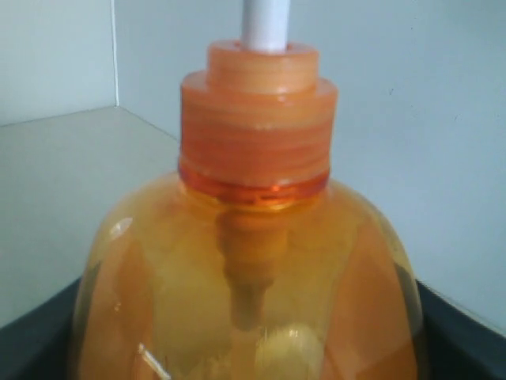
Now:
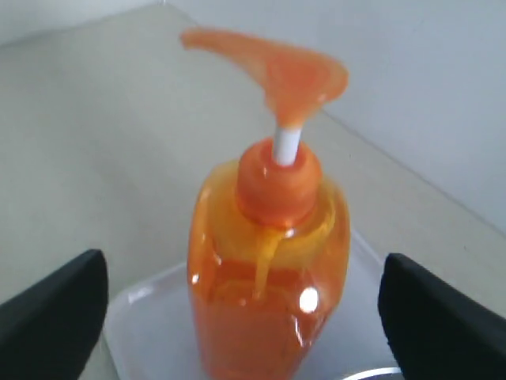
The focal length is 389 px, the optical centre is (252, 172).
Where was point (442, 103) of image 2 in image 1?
[425, 188]
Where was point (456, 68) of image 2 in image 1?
[436, 146]
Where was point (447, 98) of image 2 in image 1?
[431, 181]
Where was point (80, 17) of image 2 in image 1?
[20, 125]
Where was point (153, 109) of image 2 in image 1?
[88, 210]
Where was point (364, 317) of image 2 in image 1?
out of view
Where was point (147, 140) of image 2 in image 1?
[72, 244]
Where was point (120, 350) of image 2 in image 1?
out of view
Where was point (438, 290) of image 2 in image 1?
on the gripper
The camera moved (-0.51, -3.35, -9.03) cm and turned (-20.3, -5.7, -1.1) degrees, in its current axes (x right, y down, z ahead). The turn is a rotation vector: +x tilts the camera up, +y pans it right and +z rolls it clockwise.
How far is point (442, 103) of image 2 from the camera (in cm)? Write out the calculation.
Same point in image 1: (425, 188)
Lens distortion: small
Corrected for the turn = (425, 188) rotated by (20.3, 5.7, 1.1) degrees = (485, 47)
Shift in y = 47 - 103 = -56 px
Pixels from centre = 47 - 172 = -125 px
Depth = (focal length * move down - pixels from centre * move ahead) / shift = (389 * (-3.35) - (-125) * (-9.03)) / (-56) = (-1303.15 - 1128.75) / (-56) = -2431.9 / (-56) = 43.4 cm
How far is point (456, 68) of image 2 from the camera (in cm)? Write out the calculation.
Same point in image 1: (436, 146)
Lens distortion: small
Corrected for the turn = (436, 146) rotated by (20.3, 5.7, 1.1) degrees = (509, -4)
Shift in y = -4 - 68 = -72 px
Pixels from centre = -4 - 172 = -176 px
Depth = (focal length * move down - pixels from centre * move ahead) / shift = (389 * (-3.35) - (-176) * (-9.03)) / (-72) = (-1303.15 - 1589.28) / (-72) = -2892.43 / (-72) = 40.2 cm
